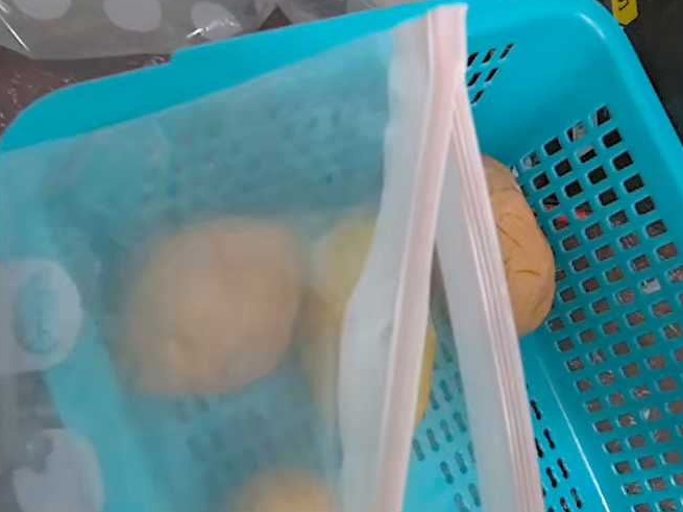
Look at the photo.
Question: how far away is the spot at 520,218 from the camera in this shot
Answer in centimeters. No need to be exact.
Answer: Around 31 cm.

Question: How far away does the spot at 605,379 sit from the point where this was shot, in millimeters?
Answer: Depth: 344 mm.

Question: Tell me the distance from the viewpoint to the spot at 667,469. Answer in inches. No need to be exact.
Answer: That's 13 in.

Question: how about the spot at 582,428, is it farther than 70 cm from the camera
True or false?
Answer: False.

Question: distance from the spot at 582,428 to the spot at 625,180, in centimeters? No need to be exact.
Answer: approx 12 cm

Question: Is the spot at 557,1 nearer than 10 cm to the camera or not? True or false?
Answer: False.

